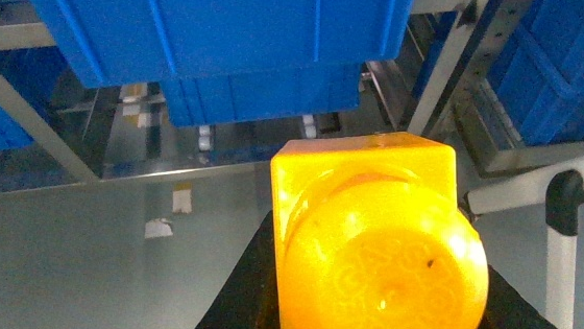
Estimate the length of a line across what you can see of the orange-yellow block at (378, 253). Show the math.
Physical span: about 3.5 cm
Edge pixels: (275, 253), (485, 253)
Span in pixels = 485 - 275 = 210 px
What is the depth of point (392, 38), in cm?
40.5
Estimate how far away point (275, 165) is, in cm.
7.1
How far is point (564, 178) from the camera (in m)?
0.661
